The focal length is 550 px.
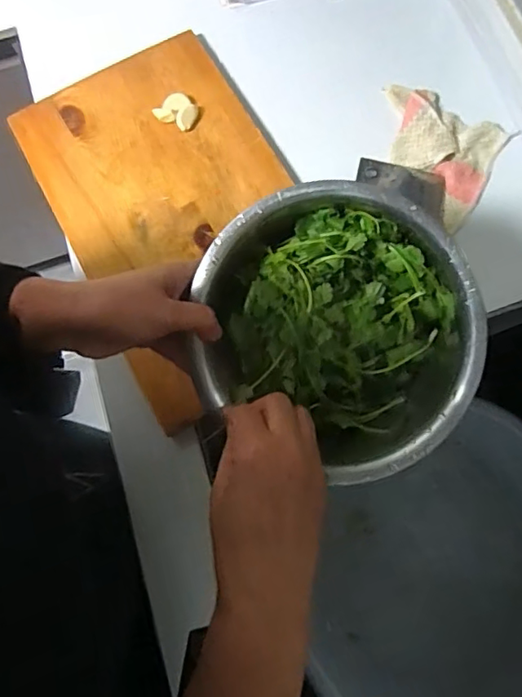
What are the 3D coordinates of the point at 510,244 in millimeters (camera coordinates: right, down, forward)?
(291, -121, 614)

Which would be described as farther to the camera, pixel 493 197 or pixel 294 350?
pixel 493 197

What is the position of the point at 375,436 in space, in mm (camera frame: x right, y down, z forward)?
(95, 70, 466)

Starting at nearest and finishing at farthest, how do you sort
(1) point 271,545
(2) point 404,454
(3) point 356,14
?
(1) point 271,545 < (2) point 404,454 < (3) point 356,14

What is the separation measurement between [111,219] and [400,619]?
1.931 feet

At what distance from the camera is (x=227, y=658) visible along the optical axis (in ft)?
1.087

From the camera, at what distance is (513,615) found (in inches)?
27.27

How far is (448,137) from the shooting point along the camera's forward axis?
593 millimetres

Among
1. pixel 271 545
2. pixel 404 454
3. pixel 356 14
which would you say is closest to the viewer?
pixel 271 545

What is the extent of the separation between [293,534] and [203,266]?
19.4 centimetres

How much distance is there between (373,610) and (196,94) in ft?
2.170

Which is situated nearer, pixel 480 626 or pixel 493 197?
pixel 493 197

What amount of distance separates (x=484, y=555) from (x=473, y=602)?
0.183 ft

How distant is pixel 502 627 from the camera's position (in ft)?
2.277

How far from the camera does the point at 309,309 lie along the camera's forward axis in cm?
42.5

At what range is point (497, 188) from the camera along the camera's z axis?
0.614 metres

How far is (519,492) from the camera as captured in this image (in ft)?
2.245

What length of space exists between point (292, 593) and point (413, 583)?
0.451 meters

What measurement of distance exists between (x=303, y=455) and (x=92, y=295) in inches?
6.77

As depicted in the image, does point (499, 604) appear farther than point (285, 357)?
Yes

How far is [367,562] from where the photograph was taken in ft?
2.404

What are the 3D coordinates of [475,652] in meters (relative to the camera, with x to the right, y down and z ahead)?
(0.256, 0.352, 0.697)

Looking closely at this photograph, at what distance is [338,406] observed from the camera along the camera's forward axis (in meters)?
0.461
